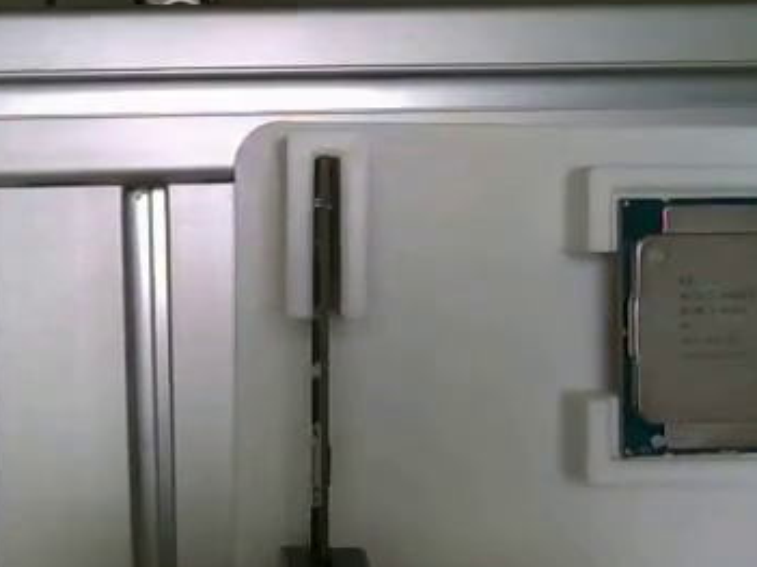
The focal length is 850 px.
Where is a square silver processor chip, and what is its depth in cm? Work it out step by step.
Pixel: (734, 330)
Edges: (735, 233), (735, 447)
Size in the image = 447 − 233 = 214 px
Actual size ≈ 4.3 cm
Distance = focal length × actual size / size in the image = 850 × 4.3 / 214 = 17.1 cm
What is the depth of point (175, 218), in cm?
18.6
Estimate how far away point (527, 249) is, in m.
0.179
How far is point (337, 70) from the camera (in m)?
0.187
